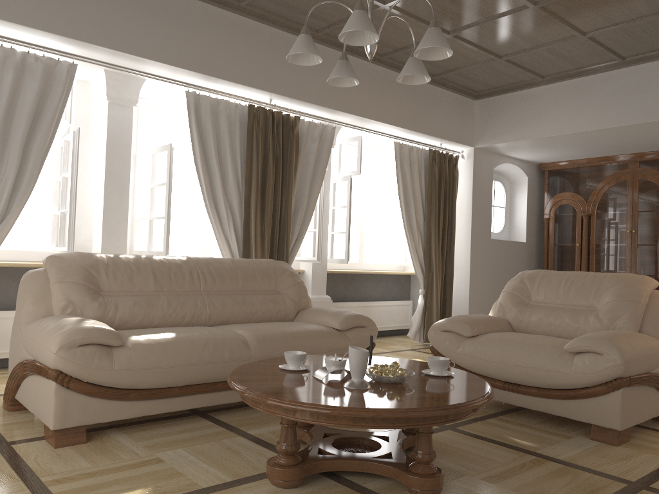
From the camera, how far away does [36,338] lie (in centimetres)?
281

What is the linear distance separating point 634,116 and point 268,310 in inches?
156

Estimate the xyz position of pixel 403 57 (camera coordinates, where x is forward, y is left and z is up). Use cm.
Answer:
(553, -71, 184)

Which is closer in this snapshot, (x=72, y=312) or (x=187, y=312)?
(x=72, y=312)

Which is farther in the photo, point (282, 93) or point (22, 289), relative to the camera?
point (282, 93)

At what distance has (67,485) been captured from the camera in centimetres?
220

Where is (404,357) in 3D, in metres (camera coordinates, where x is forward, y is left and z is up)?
(5.51, -0.72, -1.07)

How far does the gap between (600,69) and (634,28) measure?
0.91 meters

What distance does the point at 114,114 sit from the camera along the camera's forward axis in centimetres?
448

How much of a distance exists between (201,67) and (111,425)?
2.71 m

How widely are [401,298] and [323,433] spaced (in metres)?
4.62

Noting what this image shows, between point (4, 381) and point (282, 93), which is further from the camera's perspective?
point (282, 93)

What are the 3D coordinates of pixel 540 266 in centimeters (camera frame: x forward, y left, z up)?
(772, -285, -27)

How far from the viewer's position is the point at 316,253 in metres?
5.62

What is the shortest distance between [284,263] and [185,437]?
5.90 feet

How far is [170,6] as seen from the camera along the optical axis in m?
4.21

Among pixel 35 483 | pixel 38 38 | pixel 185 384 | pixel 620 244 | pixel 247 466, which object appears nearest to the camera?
pixel 35 483

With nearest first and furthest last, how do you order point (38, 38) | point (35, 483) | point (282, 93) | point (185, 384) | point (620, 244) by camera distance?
point (35, 483), point (185, 384), point (38, 38), point (282, 93), point (620, 244)

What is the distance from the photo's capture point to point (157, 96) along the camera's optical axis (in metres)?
5.07

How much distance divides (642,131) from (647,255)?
5.40 feet

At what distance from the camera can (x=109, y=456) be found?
8.30 ft

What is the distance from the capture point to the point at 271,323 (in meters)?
3.69

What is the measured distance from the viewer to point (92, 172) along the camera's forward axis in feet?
15.5
